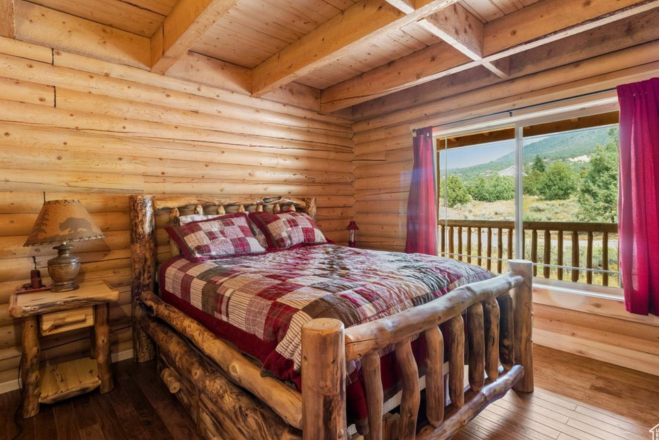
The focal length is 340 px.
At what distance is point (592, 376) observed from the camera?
2.42 meters

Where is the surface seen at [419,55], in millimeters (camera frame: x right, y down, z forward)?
(830, -1529, 3119)

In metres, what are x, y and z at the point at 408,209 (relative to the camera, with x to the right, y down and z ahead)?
(0.91, -0.12, 3.88)

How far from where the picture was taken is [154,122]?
2.93m

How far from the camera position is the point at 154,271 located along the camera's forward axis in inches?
109

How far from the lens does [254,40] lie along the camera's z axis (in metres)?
2.93

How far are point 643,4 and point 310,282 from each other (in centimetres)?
251

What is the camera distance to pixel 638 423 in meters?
1.88

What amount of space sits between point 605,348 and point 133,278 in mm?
3761

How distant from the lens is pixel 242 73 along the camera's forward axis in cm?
345

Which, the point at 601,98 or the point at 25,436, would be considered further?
the point at 601,98

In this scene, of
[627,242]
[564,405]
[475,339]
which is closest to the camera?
[475,339]

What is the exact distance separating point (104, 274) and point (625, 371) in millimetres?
4045

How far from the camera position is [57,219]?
2.11m

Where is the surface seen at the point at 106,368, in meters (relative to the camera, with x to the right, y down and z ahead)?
(-1.48, 0.98, 2.25)

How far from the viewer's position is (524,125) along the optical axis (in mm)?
3140

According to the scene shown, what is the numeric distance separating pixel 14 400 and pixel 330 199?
3.29 metres

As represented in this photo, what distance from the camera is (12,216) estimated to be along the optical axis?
2312mm

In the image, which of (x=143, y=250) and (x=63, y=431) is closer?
(x=63, y=431)

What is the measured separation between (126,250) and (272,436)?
224cm

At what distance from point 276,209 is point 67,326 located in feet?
6.54

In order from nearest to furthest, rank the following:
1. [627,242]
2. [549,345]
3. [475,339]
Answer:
[475,339] < [627,242] < [549,345]

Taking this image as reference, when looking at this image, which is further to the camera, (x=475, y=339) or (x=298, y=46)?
(x=298, y=46)
